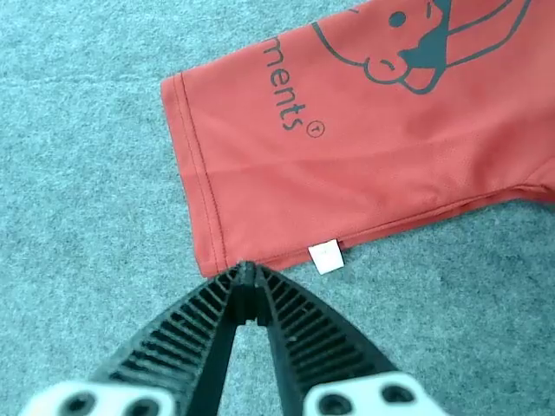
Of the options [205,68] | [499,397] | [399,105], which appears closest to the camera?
[499,397]

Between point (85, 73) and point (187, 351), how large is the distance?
0.949 feet

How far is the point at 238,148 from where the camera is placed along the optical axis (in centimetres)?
26.3

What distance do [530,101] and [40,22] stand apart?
37.2 cm

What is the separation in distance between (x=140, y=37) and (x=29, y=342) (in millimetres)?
238

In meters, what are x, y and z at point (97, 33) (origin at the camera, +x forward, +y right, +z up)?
(0.317, -0.137, 0.137)

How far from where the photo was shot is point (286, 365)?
3.34 inches

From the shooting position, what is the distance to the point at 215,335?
98 millimetres

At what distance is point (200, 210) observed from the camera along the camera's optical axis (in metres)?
0.262

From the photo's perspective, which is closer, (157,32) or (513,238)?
(513,238)

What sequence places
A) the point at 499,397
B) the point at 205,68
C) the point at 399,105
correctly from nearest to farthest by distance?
1. the point at 499,397
2. the point at 399,105
3. the point at 205,68

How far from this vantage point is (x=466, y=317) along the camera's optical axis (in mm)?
211

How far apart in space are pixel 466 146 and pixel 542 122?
0.042m

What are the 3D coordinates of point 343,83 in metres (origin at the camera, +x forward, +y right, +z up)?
(0.253, 0.048, 0.077)

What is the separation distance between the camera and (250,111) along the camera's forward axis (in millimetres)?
266

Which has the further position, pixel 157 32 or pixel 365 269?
pixel 157 32

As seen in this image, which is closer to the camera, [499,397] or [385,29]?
[499,397]

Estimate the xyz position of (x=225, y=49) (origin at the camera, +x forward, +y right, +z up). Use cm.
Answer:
(28.3, -3.1, 11.1)

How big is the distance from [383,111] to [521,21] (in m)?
0.095

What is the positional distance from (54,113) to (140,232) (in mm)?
129

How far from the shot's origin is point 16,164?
1.022 feet

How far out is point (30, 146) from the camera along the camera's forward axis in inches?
12.26

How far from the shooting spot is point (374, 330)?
221 millimetres
